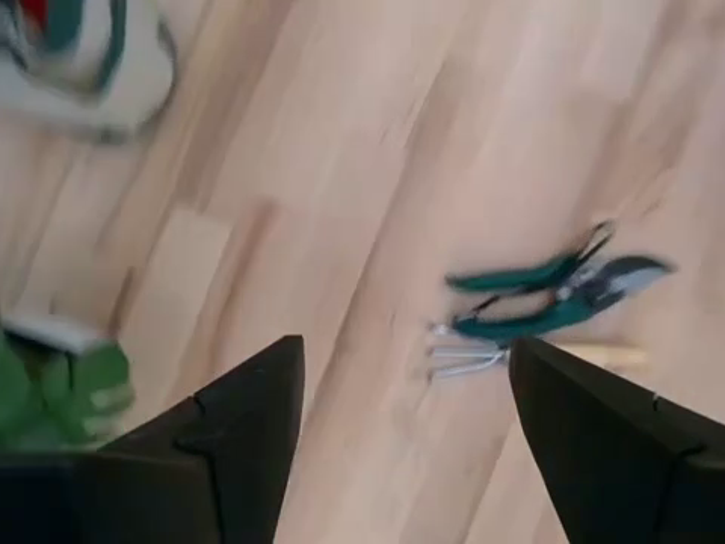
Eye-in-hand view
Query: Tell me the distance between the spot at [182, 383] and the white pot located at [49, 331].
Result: 4 in
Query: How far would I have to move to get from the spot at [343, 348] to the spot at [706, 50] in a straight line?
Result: 14 in
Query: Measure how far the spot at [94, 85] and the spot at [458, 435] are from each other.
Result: 12 in
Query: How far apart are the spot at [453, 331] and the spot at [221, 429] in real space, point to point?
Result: 12 in
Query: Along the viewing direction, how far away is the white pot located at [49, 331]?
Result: 11 in
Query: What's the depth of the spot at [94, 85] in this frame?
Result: 10 in
